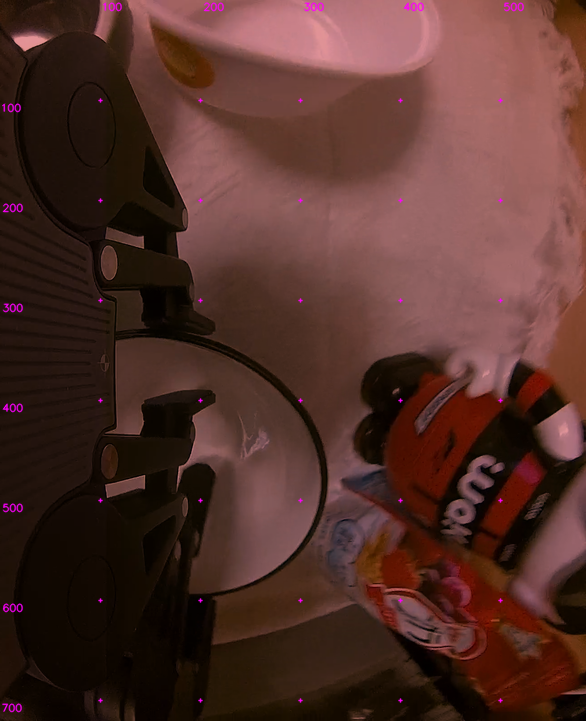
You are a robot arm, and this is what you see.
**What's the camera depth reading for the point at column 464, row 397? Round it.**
Roughly 0.17 m

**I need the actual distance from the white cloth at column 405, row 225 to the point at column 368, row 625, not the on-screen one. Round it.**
Roughly 0.37 m

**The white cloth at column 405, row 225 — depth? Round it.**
Roughly 0.20 m

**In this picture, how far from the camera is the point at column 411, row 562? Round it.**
Roughly 0.16 m

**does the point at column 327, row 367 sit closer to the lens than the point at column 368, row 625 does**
Yes

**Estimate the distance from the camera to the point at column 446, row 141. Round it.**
Roughly 0.16 m

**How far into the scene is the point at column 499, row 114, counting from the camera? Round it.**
Roughly 0.14 m

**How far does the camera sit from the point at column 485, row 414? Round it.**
Roughly 0.15 m

